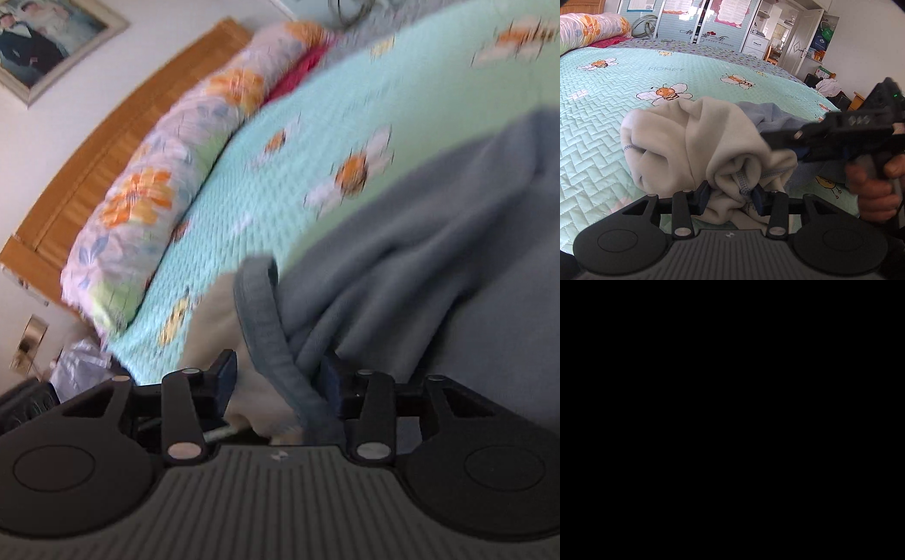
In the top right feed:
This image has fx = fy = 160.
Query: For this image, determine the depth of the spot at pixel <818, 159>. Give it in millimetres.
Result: 139mm
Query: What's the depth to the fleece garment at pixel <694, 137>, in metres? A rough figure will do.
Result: 0.13m
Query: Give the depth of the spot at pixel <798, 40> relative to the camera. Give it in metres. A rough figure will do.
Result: 2.45m
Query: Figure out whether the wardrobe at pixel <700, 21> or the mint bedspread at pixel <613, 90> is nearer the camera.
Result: The mint bedspread
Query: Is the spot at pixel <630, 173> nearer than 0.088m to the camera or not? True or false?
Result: False
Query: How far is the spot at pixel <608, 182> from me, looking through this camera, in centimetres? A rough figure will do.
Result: 14cm
